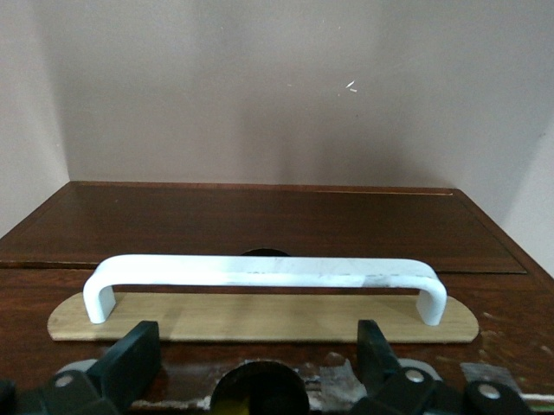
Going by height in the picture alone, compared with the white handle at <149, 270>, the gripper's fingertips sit lower.
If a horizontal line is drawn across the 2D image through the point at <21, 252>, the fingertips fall below it.
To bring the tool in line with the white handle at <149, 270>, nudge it left.
